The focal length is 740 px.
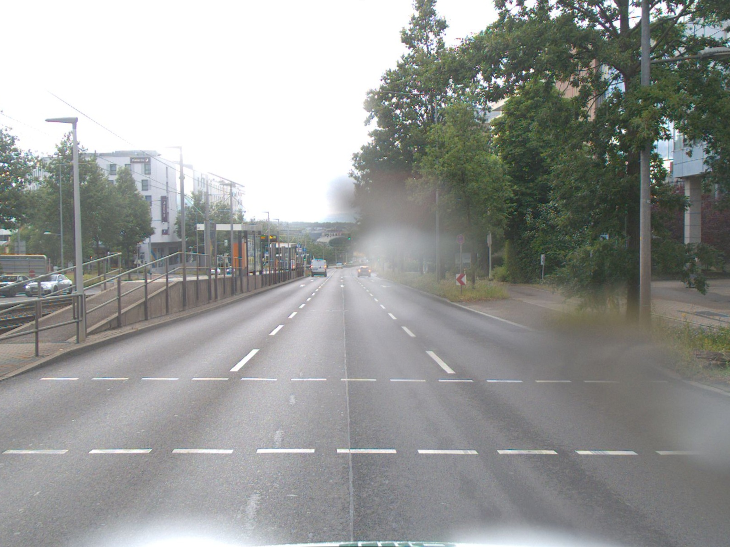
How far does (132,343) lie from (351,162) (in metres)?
33.2

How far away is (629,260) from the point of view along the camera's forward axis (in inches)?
631

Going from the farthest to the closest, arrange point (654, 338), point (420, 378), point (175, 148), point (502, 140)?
point (502, 140)
point (175, 148)
point (654, 338)
point (420, 378)

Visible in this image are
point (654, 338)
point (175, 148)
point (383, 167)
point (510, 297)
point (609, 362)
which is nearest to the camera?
point (609, 362)

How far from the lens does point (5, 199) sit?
4944 centimetres

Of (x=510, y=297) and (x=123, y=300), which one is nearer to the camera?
(x=123, y=300)

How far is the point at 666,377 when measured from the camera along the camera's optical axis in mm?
10908

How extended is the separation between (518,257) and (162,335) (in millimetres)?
37178

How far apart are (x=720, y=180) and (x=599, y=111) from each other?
2.77m

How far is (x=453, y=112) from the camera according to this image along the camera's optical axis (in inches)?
1453

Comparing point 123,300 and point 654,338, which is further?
point 123,300

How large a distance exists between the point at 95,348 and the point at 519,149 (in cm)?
3886

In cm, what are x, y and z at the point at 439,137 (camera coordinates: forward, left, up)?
(3836, -387, 677)

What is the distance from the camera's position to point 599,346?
1414 cm

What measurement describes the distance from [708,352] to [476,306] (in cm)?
1825

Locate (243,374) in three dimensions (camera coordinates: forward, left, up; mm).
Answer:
(10783, 1774, -1413)

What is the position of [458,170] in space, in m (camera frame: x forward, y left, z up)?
(35.24, -4.48, 4.71)

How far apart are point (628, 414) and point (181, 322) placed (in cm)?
1502

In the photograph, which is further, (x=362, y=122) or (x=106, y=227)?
(x=106, y=227)

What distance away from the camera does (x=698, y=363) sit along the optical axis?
11.1 meters

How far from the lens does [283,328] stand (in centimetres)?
1880

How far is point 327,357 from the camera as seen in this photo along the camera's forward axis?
1300cm

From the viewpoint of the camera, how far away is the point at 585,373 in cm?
1125
